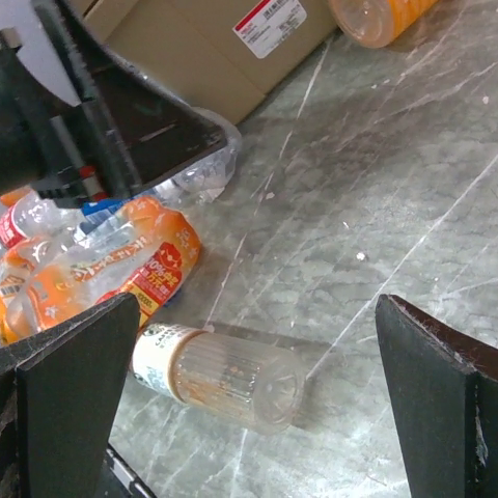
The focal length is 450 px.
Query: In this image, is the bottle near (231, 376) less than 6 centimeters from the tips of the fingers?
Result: no
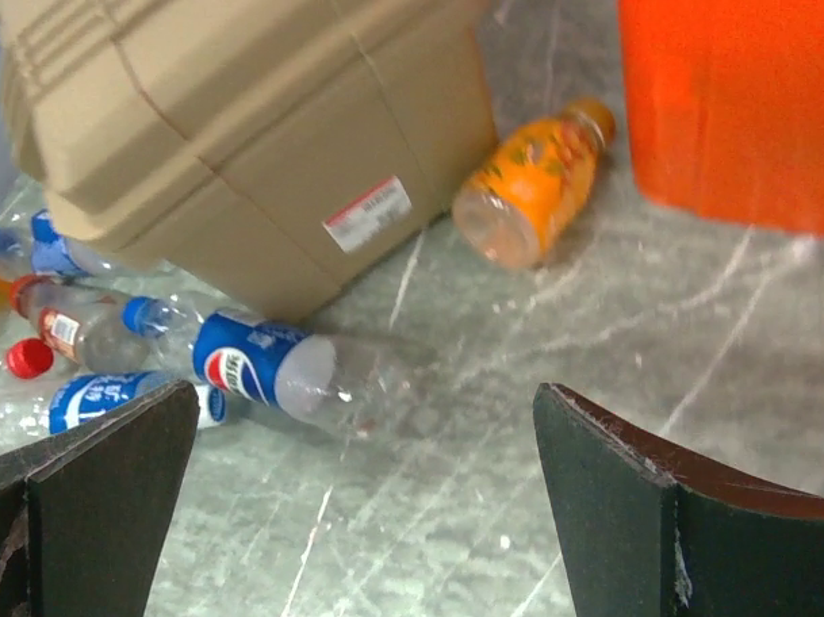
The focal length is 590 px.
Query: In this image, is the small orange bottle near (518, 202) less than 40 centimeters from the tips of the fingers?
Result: yes
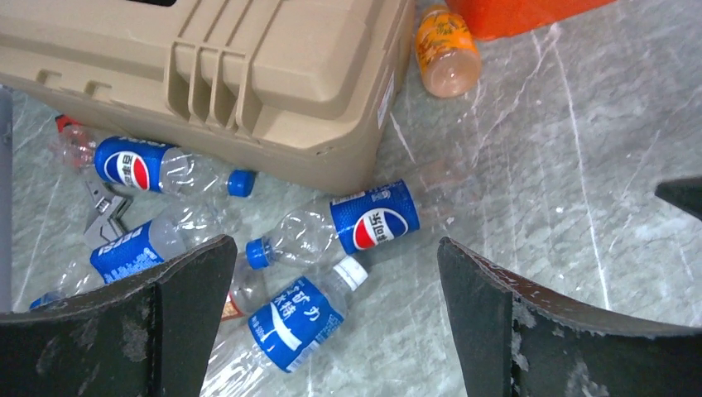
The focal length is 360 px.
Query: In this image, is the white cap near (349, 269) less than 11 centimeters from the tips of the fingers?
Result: no
